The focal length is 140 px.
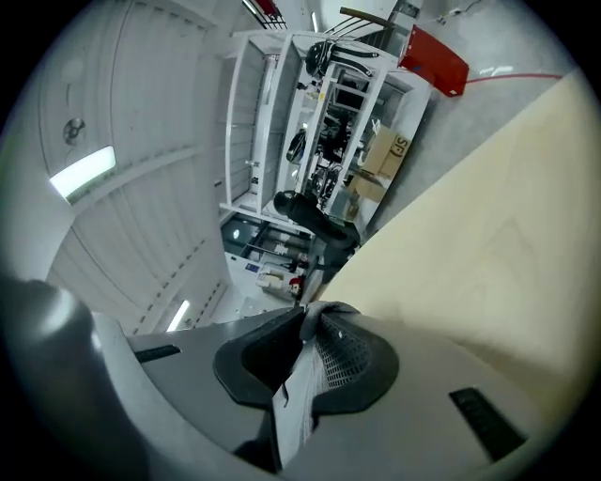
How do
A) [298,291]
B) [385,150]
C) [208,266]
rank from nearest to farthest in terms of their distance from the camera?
1. [385,150]
2. [208,266]
3. [298,291]

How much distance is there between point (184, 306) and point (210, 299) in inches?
67.50

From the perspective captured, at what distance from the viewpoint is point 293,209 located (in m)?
1.07

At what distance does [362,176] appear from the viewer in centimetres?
119.6

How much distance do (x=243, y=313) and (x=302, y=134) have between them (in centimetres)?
388.8

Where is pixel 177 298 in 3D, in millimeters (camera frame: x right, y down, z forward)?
(-2514, 1171, 2131)

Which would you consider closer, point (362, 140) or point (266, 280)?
point (362, 140)

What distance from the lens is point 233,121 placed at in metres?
1.25

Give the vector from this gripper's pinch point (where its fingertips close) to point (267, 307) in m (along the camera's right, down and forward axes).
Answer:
(-1.027, 1.808, 3.462)

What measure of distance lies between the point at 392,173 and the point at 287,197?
0.94 m

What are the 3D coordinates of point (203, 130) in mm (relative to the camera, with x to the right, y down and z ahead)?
(-1588, -1696, 1606)

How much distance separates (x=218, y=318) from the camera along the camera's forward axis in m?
3.27

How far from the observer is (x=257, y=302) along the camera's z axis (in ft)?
11.87

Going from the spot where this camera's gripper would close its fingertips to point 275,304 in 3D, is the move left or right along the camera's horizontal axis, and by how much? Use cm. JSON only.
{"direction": "left", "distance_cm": 84.7}

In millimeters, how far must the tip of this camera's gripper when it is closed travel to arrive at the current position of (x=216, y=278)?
4422

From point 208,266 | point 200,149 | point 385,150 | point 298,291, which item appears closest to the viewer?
point 385,150

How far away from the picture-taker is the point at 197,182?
2051mm

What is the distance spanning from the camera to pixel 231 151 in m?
1.46

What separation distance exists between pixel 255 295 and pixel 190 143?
4.02 m

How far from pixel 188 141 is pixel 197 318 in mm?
3929

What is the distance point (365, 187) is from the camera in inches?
48.21

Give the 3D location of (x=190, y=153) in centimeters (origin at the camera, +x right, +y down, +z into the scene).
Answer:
(-180.6, -134.0, 166.9)

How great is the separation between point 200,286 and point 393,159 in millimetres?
4202

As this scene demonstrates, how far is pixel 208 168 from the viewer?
79.91 inches

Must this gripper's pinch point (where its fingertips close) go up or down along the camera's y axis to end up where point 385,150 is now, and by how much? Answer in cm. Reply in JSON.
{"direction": "up", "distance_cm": 77.4}

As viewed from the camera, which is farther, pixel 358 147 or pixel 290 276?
pixel 290 276
